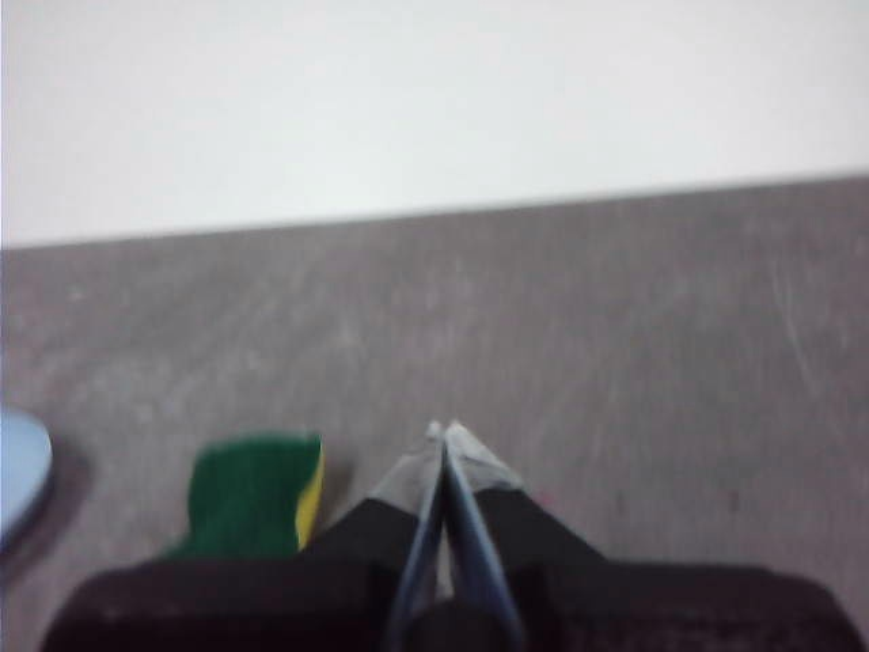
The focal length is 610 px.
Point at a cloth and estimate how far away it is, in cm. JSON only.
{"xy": [255, 492], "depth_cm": 29.0}
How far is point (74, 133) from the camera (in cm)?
80.3
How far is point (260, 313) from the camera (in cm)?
56.0
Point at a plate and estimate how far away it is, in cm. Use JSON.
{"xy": [19, 469], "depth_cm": 37.1}
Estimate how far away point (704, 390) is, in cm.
37.3
